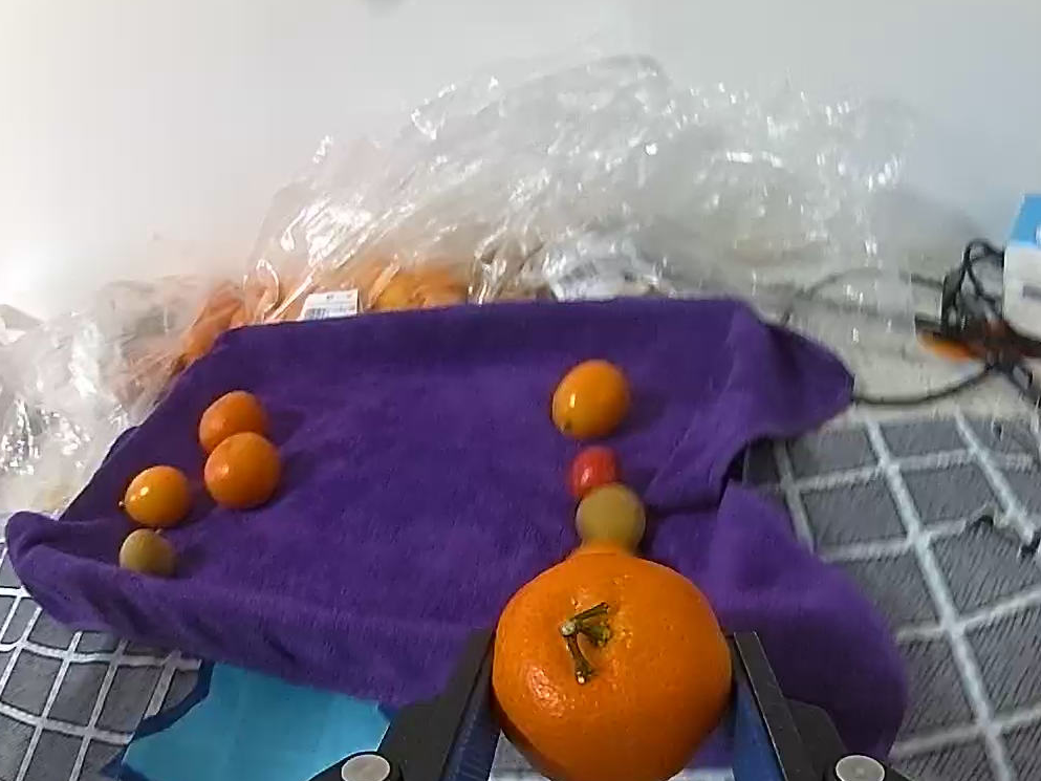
Q: The location of the purple towel seen at <421, 501>: how do I move the orange fruit seen at <613, 671> there, using the camera's left/right, up/down and forward/back?
A) 8.2 centimetres left, 2.0 centimetres up, 17.6 centimetres forward B) 8.2 centimetres left, 2.0 centimetres down, 17.6 centimetres forward C) 8.2 centimetres right, 2.0 centimetres up, 17.6 centimetres forward D) 8.2 centimetres right, 2.0 centimetres down, 17.6 centimetres forward
A: A) 8.2 centimetres left, 2.0 centimetres up, 17.6 centimetres forward
Q: Does the orange fruit seen at <613, 671> come in wider than 5 centimetres?
A) Yes B) No
A: B) No
